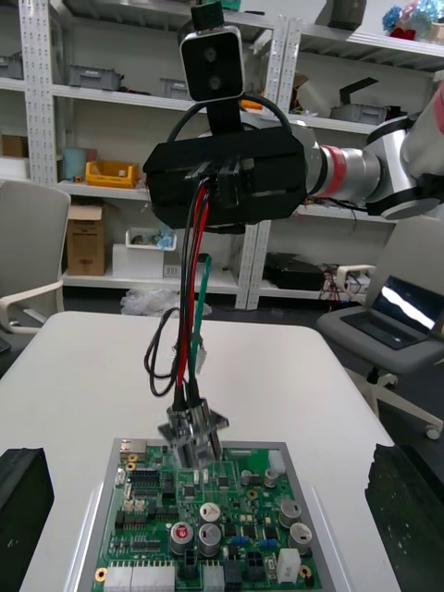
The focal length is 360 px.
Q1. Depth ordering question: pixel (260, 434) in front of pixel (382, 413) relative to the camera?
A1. yes

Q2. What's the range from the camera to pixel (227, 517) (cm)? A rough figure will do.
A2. Roughly 32cm.

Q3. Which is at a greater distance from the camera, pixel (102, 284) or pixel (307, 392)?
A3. Probably pixel (102, 284).

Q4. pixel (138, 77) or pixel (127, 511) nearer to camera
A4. I'd say pixel (127, 511).

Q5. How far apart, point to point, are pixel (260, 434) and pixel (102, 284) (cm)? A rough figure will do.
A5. Looks like 235cm.

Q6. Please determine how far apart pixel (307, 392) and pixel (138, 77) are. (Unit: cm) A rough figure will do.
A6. Around 263cm.

